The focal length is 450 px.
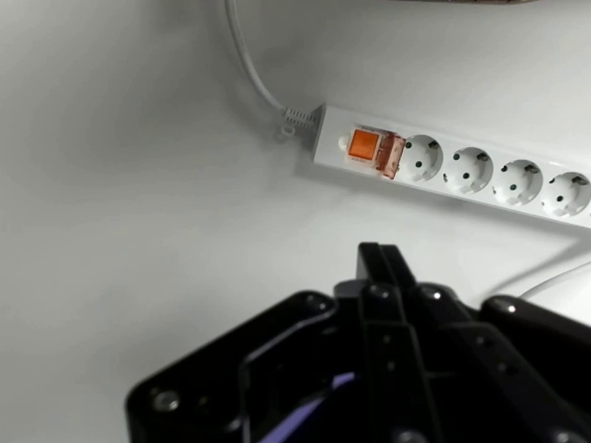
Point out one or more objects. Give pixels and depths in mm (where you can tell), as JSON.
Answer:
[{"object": "switch", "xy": [363, 144], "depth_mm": 371}, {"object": "white cord", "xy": [247, 64]}, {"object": "adapter", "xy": [492, 184], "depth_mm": 370}]

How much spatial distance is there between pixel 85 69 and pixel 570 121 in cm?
41.9

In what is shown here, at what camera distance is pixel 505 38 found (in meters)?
0.368

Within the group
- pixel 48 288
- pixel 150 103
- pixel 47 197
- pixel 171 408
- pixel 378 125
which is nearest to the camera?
pixel 171 408

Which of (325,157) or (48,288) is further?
(48,288)

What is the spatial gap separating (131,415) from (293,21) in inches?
13.93

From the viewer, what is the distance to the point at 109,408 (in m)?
0.518

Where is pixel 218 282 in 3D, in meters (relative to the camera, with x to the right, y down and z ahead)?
(-0.078, 0.061, 0.457)

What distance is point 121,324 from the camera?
480 mm

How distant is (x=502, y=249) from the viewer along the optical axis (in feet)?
1.405

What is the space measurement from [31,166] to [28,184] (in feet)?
0.060

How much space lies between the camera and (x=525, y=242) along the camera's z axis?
424 millimetres

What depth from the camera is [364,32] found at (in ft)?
1.219

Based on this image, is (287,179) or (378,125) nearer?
(378,125)

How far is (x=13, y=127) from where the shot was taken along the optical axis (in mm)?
412

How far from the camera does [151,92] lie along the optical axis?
1.298ft

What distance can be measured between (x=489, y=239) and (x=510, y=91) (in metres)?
0.134

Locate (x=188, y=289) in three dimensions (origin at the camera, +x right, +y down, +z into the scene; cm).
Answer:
(-11.0, 7.0, 46.2)
